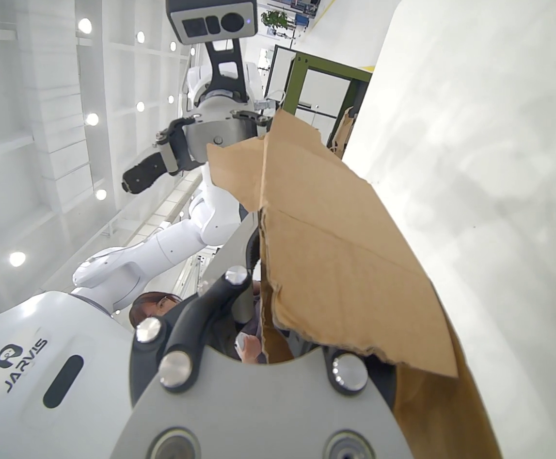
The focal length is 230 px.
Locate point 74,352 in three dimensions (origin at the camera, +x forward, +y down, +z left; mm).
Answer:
(321, 180, 297)

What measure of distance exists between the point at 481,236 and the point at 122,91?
19.838 ft

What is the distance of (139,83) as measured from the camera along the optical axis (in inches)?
184.98

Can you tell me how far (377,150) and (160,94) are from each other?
22.632ft

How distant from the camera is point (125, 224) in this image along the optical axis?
211.56 inches

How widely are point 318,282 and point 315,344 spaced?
0.057 ft

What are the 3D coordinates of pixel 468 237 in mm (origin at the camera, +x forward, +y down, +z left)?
(240, 9, -205)

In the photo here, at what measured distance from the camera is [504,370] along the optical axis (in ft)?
0.615

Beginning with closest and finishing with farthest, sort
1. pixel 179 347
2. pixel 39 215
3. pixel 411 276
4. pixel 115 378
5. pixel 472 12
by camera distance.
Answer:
pixel 179 347
pixel 411 276
pixel 472 12
pixel 115 378
pixel 39 215

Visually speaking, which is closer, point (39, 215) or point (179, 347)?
point (179, 347)

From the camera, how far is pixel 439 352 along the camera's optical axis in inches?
2.86

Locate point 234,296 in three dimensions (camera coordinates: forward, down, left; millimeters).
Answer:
(81, 23, 15)

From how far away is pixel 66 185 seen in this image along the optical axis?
3774 millimetres

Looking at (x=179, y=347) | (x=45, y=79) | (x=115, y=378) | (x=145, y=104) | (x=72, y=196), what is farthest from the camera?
(x=145, y=104)

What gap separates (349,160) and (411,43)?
264 millimetres

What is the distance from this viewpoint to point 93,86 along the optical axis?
369.1cm

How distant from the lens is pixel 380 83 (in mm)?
455

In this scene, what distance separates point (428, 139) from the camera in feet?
1.020

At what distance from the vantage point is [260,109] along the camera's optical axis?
0.260 meters

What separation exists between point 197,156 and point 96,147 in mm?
5558

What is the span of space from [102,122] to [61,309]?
5.279 m

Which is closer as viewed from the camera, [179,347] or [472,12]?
[179,347]

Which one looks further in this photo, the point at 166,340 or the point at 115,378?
the point at 115,378
